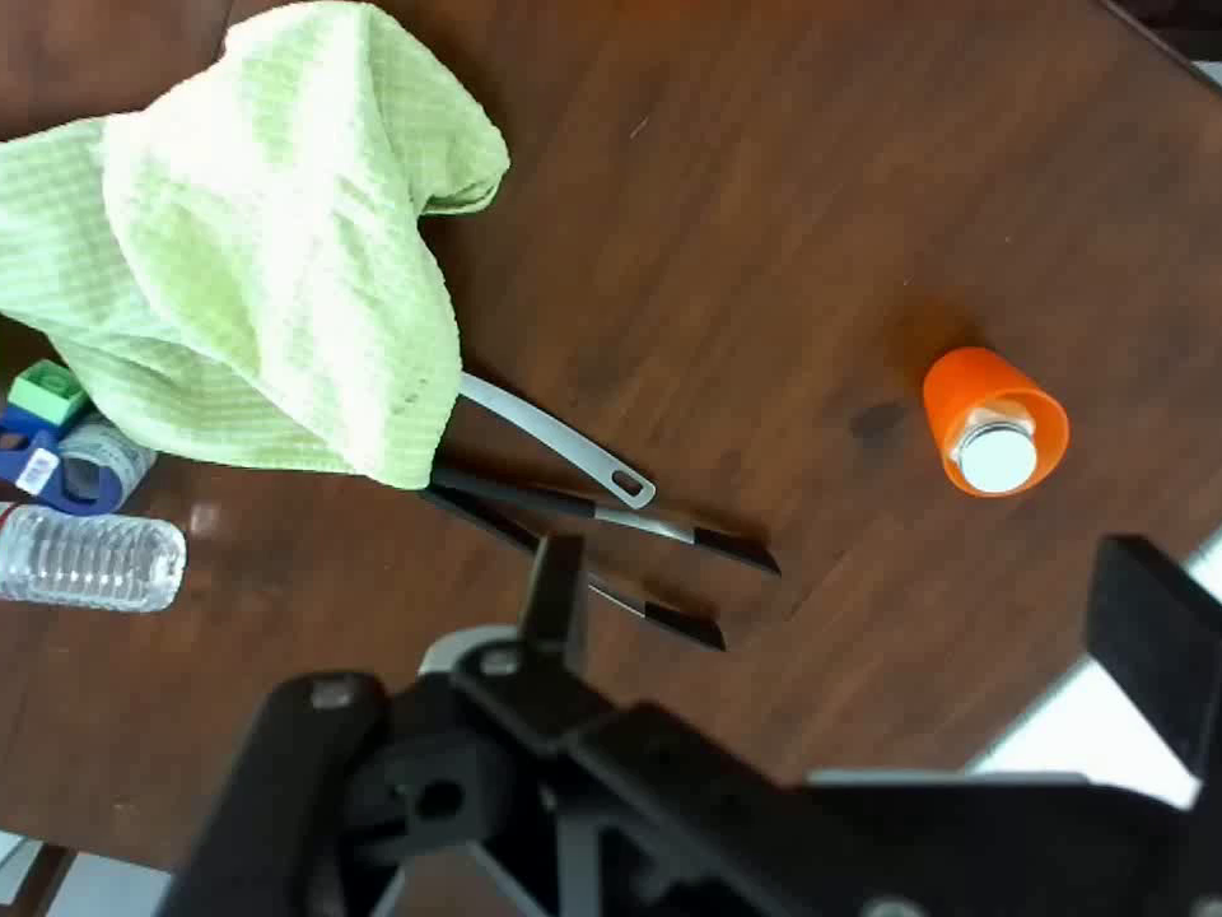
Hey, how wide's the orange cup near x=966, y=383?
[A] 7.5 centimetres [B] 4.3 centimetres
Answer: A
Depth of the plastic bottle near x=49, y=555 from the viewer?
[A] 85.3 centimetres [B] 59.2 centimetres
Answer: B
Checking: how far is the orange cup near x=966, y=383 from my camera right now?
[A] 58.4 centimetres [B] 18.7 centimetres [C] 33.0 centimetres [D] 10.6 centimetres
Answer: A
